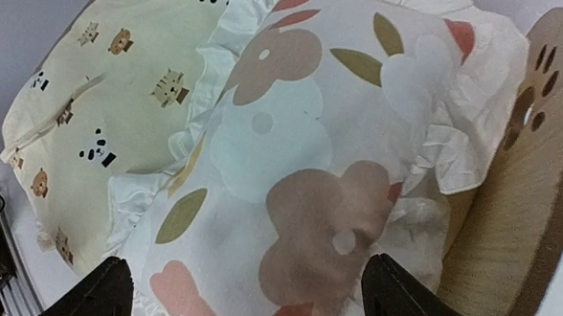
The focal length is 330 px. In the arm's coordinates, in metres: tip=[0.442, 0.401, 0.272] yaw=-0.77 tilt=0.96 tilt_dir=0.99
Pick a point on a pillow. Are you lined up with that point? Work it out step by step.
Pillow: pixel (324, 167)
Where the gripper would land, going straight down: (266, 274)
Gap right in the image ≈ 0.025 m
Gap up in the image ≈ 0.042 m
Image right, in the arm's axes = (cos(yaw), sin(yaw)) = (cos(-0.77), sin(-0.77)) = (0.718, -0.696)
Image up, in the arm's axes = (-sin(yaw), cos(yaw)) = (0.696, 0.718)
Move = gap right × image right + gap up × image up = 0.025 × (0.718, -0.696) + 0.042 × (0.696, 0.718) = (0.047, 0.013) m
Goal = tip + move = (0.442, 0.401) + (0.047, 0.013) = (0.489, 0.414) m
Distance to move = √(0.047² + 0.013²) = 0.049 m
Lined up (within 0.02 m)? 0.049 ≥ 0.02, so no
